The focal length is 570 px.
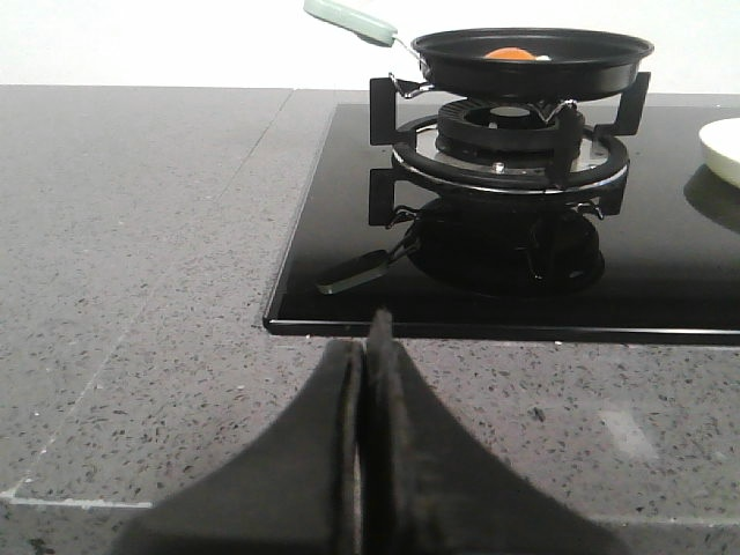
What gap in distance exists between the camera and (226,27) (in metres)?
0.666

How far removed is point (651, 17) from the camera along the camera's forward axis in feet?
2.152

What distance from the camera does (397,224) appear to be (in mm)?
339

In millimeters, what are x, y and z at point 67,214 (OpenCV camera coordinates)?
(-192, -24, 361)

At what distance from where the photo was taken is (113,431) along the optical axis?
195mm

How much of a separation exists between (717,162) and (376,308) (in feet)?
0.943

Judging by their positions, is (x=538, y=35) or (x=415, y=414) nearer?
(x=415, y=414)

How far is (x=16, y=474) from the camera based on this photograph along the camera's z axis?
7.06 inches

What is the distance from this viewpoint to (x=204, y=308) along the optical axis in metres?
0.264

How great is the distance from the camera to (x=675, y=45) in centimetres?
67.1

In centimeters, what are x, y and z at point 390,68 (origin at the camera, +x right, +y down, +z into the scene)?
(2.3, -22.2, 69.1)

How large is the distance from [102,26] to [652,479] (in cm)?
71.4

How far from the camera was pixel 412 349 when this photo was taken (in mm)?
235

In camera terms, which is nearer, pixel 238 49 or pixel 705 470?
pixel 705 470

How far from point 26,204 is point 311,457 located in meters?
0.380

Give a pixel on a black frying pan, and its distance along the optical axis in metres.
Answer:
(532, 64), 0.335 metres

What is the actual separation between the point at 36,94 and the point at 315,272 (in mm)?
553

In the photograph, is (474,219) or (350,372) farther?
(474,219)

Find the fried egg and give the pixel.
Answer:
[509,54]
